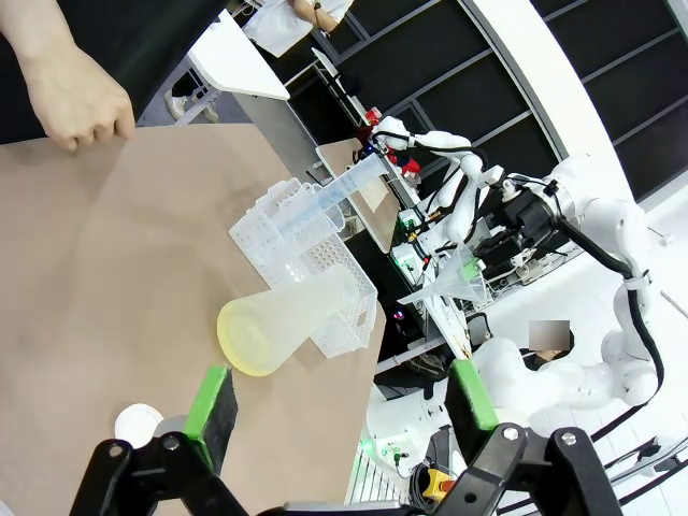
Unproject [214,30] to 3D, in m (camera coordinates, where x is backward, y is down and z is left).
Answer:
(-0.999, -0.719, 0.394)

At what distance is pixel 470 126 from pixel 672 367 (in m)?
3.195

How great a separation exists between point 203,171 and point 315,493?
50.4 cm

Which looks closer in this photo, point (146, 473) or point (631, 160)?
point (146, 473)

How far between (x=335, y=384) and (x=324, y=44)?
432.0cm

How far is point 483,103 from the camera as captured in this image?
3.870 meters

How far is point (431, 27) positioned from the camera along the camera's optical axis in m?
3.641

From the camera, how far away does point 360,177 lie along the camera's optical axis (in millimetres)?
538

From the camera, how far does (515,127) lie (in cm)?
388.3

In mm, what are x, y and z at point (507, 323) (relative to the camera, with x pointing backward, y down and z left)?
(-4094, 653, -1860)

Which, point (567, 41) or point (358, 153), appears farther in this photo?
point (567, 41)

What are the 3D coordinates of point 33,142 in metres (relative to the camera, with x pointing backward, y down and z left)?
(-0.306, -0.131, 0.329)

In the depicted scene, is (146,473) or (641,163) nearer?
(146,473)

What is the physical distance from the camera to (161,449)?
0.301ft

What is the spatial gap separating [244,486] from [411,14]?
14.758 ft

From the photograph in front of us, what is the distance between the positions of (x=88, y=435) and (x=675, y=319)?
377.9 cm

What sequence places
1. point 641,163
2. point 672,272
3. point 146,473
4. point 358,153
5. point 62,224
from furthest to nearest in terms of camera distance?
point 641,163 → point 672,272 → point 358,153 → point 62,224 → point 146,473

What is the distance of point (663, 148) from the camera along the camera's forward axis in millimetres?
3421

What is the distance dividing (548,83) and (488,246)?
4.032 metres

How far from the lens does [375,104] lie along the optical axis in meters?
4.148

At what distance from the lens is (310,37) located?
3957 mm

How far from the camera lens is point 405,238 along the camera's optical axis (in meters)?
2.190

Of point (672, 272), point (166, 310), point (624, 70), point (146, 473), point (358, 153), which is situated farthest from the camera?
point (624, 70)
